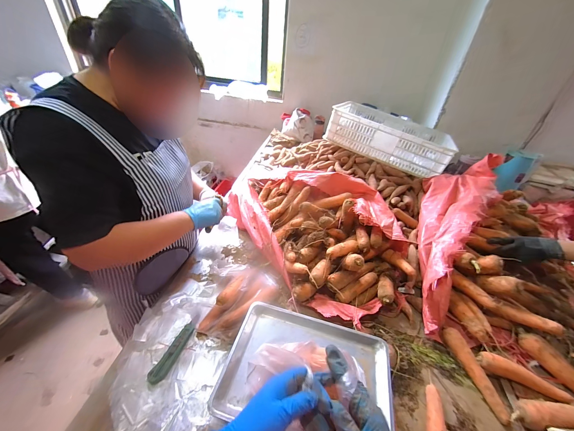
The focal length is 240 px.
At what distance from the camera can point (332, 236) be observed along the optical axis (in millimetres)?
871

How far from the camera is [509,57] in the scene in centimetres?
124.8

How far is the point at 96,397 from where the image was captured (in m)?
0.524

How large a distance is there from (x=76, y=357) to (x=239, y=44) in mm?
2299

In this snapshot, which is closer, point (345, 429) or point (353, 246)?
point (345, 429)

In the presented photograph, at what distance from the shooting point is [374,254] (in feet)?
2.746

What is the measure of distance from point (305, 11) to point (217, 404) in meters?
1.992

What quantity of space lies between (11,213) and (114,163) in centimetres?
86.4

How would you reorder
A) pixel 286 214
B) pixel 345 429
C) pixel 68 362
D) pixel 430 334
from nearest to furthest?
pixel 345 429
pixel 430 334
pixel 286 214
pixel 68 362

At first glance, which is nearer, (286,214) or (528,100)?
(286,214)

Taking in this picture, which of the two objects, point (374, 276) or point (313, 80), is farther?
point (313, 80)

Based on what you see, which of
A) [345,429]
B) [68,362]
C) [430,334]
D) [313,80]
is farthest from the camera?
[313,80]

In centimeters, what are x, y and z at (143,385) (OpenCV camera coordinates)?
(-32.2, 38.1, 54.2)

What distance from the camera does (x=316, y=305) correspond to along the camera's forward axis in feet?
2.347

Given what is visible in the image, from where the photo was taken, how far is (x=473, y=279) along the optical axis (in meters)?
0.756

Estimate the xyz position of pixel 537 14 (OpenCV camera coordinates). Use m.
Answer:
(1.168, -0.935, 1.127)

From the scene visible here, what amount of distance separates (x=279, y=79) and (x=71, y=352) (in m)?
2.215

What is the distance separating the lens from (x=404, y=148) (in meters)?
1.143

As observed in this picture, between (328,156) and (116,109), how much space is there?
39.74 inches

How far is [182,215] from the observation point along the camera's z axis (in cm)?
62.9

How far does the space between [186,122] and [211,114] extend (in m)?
1.458

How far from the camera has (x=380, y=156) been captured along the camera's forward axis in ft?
3.945

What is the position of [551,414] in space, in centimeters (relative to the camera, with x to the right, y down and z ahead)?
(56.8, 42.8, 52.0)
